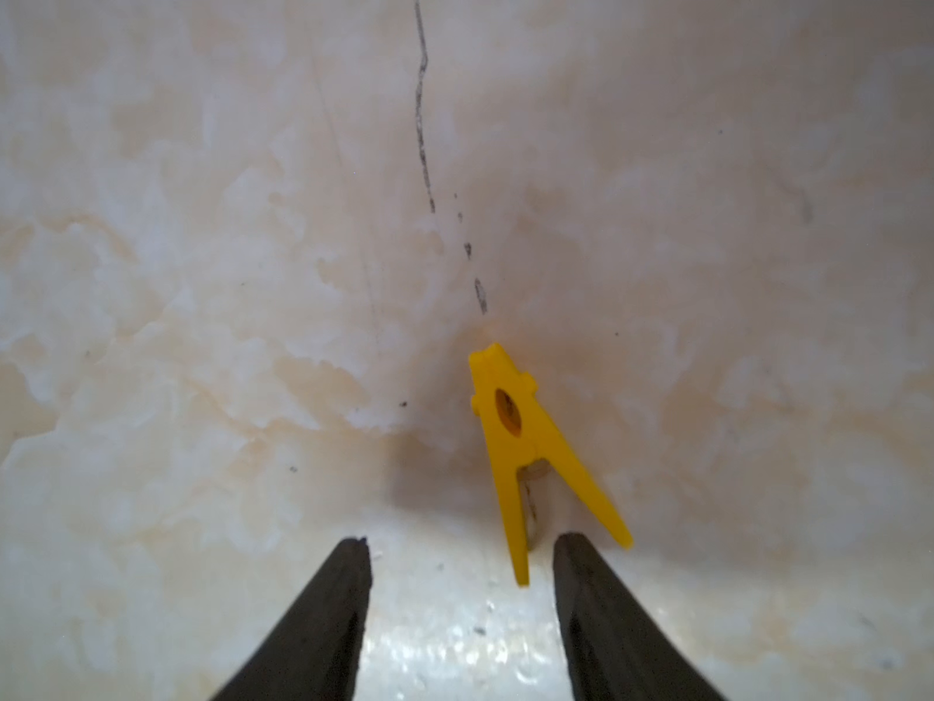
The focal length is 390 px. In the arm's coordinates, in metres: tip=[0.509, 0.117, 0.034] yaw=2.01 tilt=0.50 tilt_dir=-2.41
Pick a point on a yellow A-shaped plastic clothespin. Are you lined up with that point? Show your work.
Yellow A-shaped plastic clothespin: at (525, 439)
Spot straight below the gripper: (464, 544)
Error right in the picture: about 0.016 m
Error up in the picture: about 0.030 m
Picture right, in the arm's axes = (cos(yaw), sin(yaw)) = (cos(2.01), sin(2.01)) = (-0.425, 0.905)
Picture up, in the arm's axes = (-sin(yaw), cos(yaw)) = (-0.905, -0.425)
Move = error right * picture right + error up * picture up = 0.016 * (-0.425, 0.905) + 0.030 * (-0.905, -0.425) = (-0.034, 0.002) m
Goal = tip + move = (0.509, 0.117) + (-0.034, 0.002) = (0.475, 0.119) m
Distance to move = sqrt((-0.034)^2 + 0.002^2) = 0.034 m
Lined up (within 0.02 m)? 0.034 >= 0.02, so no
